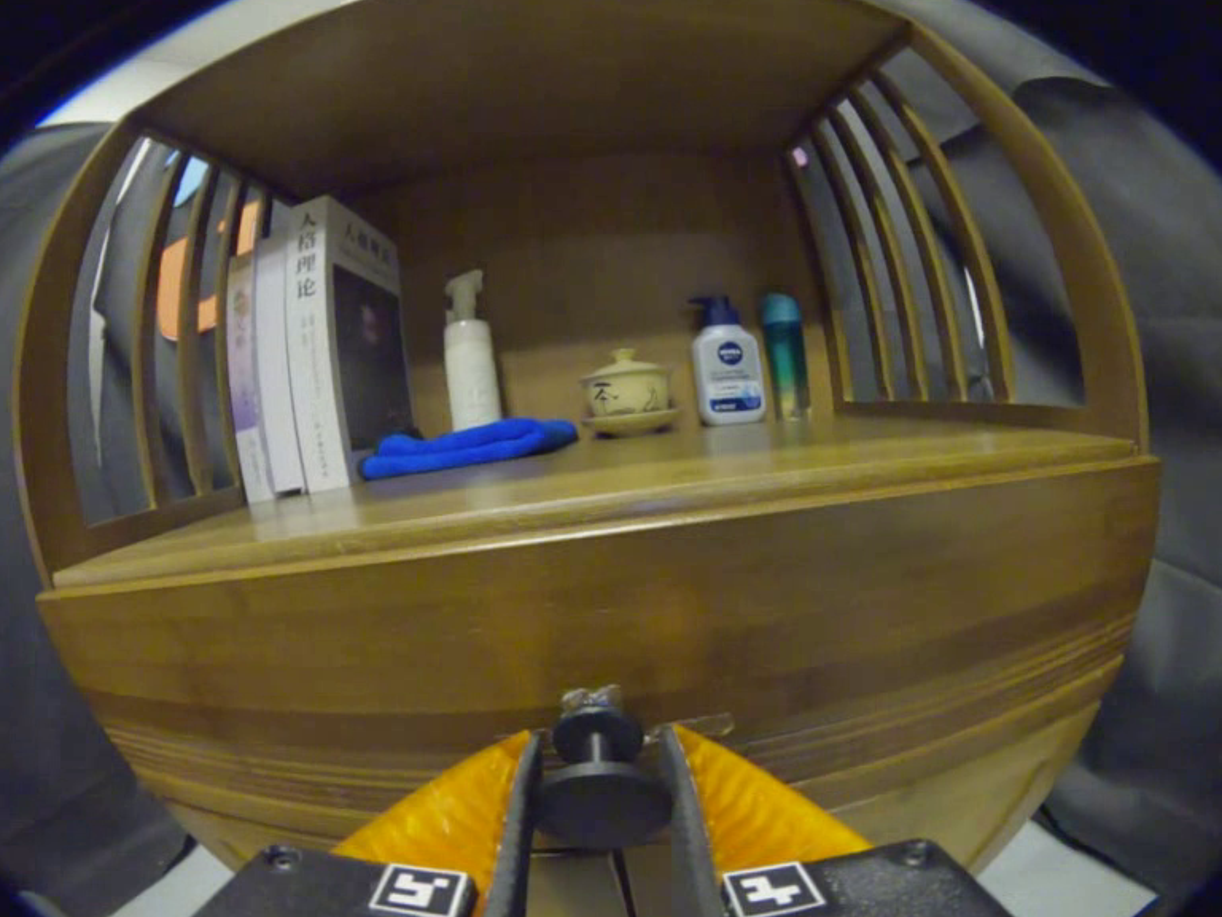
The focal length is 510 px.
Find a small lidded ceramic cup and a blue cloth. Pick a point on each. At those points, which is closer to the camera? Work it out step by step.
Small lidded ceramic cup: pixel (627, 390), depth ≈ 38.8 cm
Blue cloth: pixel (468, 444), depth ≈ 33.5 cm
Depths: 33.5 < 38.8
Closer to the camera: blue cloth
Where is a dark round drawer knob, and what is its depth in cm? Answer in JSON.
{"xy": [600, 782], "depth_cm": 10.5}
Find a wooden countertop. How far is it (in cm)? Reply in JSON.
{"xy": [850, 472], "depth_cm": 13.0}
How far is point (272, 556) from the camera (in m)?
0.130
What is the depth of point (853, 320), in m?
0.396
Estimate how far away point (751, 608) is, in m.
0.131
